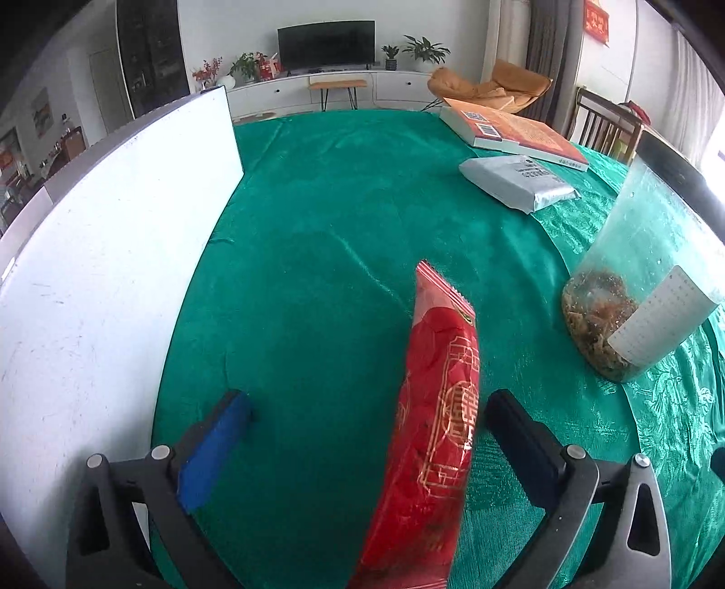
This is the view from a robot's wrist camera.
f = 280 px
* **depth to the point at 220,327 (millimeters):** 130
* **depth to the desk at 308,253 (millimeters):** 161
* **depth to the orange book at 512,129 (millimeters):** 285
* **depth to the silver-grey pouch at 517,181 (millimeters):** 192
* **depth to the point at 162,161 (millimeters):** 103
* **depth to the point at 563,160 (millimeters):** 274
